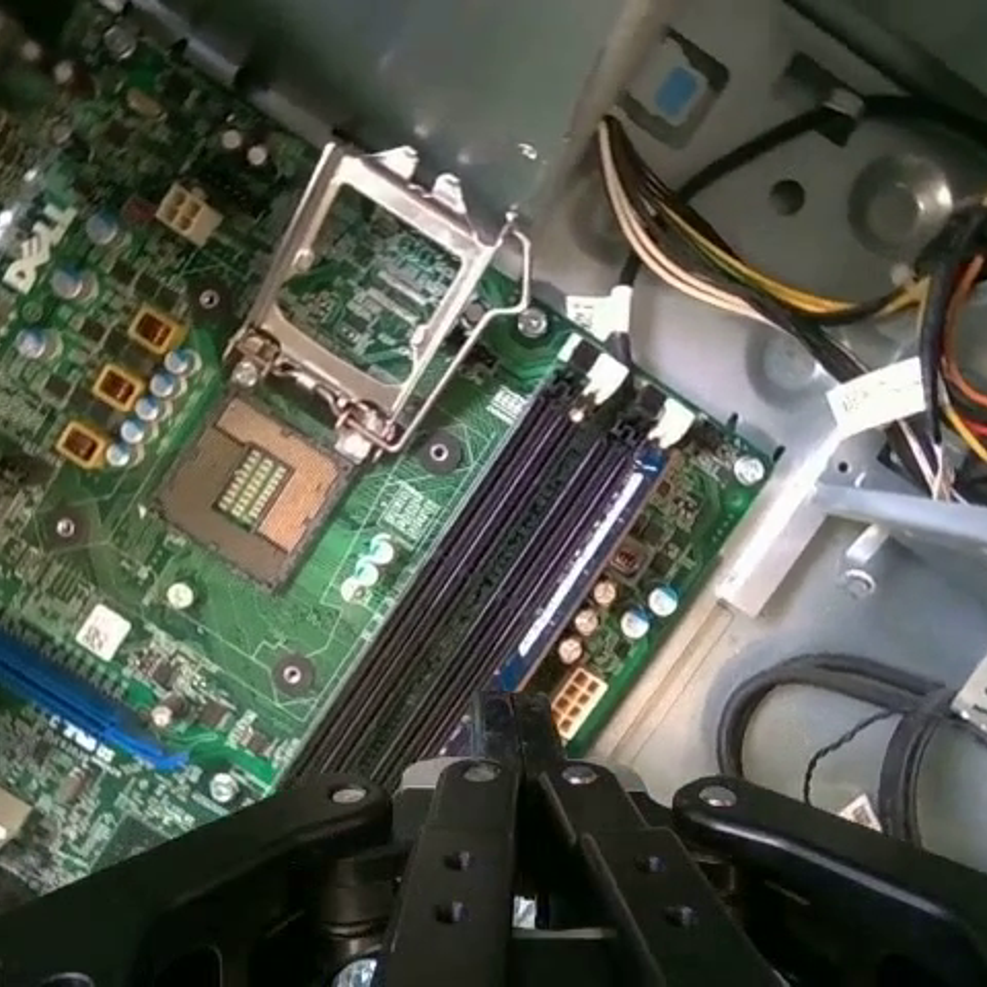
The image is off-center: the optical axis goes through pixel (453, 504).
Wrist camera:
Using a camera-centered coordinate system with x right, y down, z forward, where is the square processor socket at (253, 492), in cm?

(-5.5, -0.3, 22.3)

